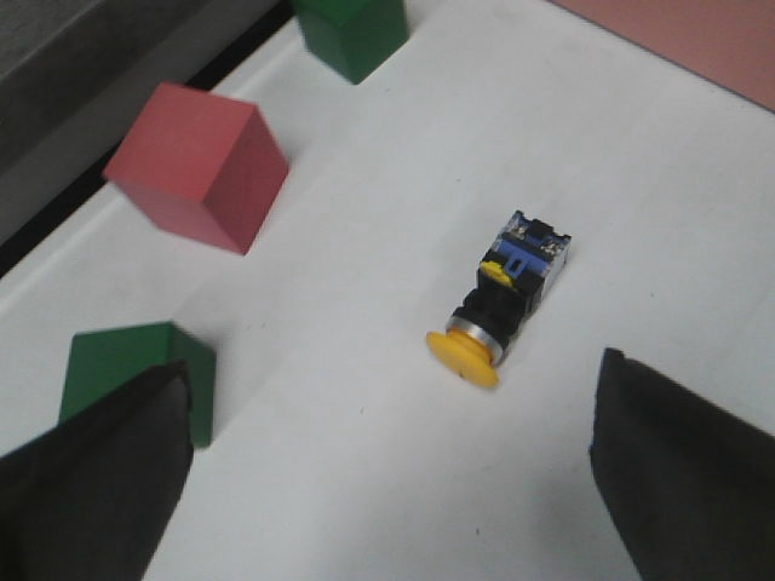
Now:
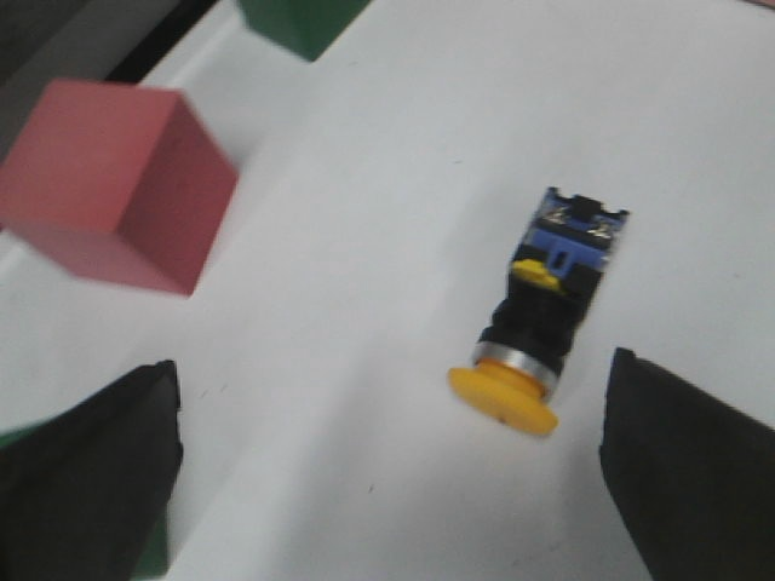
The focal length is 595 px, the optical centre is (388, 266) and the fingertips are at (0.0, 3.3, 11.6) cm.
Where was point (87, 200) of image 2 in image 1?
[183, 177]
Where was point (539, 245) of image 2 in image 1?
[502, 252]
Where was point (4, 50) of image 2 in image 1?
[126, 53]
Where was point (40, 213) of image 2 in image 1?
[149, 181]
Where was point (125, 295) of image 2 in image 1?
[195, 248]
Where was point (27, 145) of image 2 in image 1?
[141, 130]
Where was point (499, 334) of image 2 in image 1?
[466, 313]
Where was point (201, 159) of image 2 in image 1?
[264, 155]
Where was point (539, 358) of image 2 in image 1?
[490, 333]
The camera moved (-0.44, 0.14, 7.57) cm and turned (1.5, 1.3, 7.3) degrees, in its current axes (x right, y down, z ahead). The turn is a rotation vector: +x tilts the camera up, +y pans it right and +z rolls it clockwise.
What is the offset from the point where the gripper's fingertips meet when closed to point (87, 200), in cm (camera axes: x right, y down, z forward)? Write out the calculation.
Same point in image 1: (183, 177)
Lens distortion: small
Corrected for the turn = (183, 177) rotated by (-1.5, -1.3, -7.3) degrees = (160, 220)
Disparity in x = 160 - 87 = 73 px
Pixels from centre = 160 - 388 = -228 px
Depth = (focal length * move right - pixels from centre * move ahead) / disparity = (595 * (-0.44) - (-228) * 7.57) / 73 = (-261.8 - (-1725.96)) / 73 = 1464.16 / 73 = 20.1 cm
Right of the camera ~ -10.0 cm
Down from the camera ~ -2.2 cm
From the fingertips = (right, down, depth) - fingertips = (-10.0, -2.2, 20.1) - (0.0, 3.3, 11.6) = (-10.0, -5.5, 8.5) cm
Would closing now pinch that exact spot? no
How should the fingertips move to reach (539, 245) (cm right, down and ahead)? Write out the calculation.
Same point in image 1: (502, 252)
Lens distortion: small
Corrected for the turn = (502, 252) rotated by (-1.5, -1.3, -7.3) degrees = (486, 254)
Disparity in x = 486 - 539 = -53 px
Pixels from centre = 486 - 388 = 98 px
Depth = (focal length * move right - pixels from centre * move ahead) / disparity = (595 * (-0.44) - 98 * 7.57) / (-53) = (-261.8 - 741.86) / (-53) = -1003.66 / (-53) = 18.9 cm
Right of the camera = (x - centre x) * depth / focal length = (539 - 388) * 18.9 / 595 = 4.8 cm
Down from the camera = (y - centre y) * depth / focal length = (245 - 266) * 18.9 / 595 = -0.7 cm
From the fingertips = (right, down, depth) - fingertips = (4.8, -0.7, 18.9) - (0.0, 3.3, 11.6) = (4.8, -4.0, 7.3) cm
Would closing now pinch that exact spot? no
